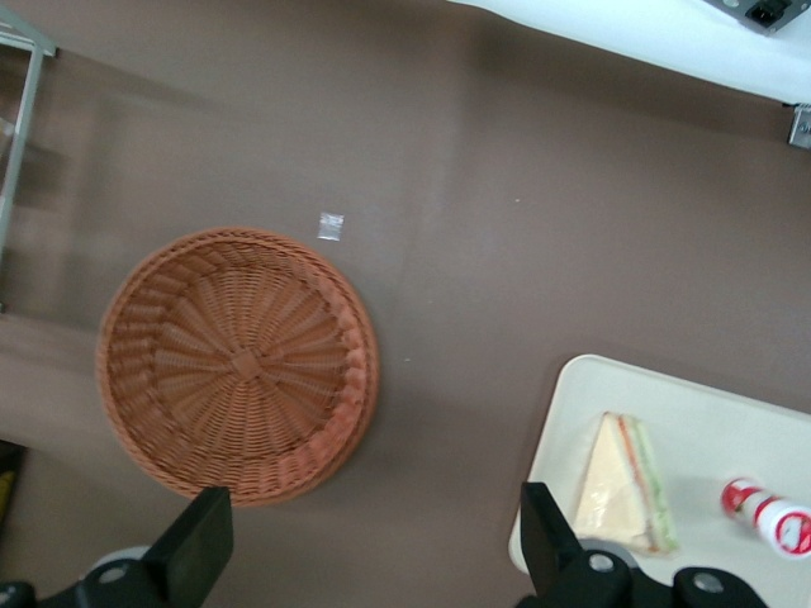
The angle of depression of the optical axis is 89°.
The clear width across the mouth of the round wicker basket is 276 mm.
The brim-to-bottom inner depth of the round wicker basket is 45 mm.
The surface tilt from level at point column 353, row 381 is 53°.
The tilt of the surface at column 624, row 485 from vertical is 78°.
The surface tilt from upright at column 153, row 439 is 31°.
